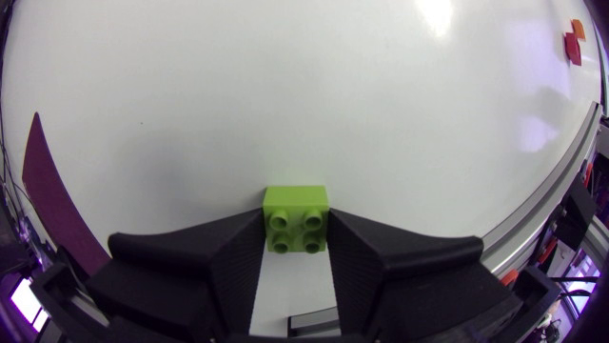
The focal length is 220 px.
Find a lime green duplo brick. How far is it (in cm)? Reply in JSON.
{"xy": [296, 219], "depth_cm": 9.9}
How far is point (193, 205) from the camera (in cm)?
12.2
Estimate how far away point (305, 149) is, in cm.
10.9
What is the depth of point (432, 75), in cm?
9.4
